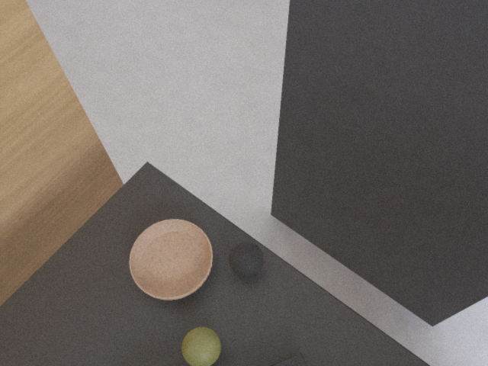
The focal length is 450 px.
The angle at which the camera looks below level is 62°.
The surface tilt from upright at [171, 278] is 90°.
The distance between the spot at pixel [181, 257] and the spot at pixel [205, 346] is 11.4 cm.
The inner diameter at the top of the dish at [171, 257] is 9.0 cm.
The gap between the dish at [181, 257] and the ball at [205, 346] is 3.6 cm.
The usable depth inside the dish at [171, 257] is 1.7 cm.
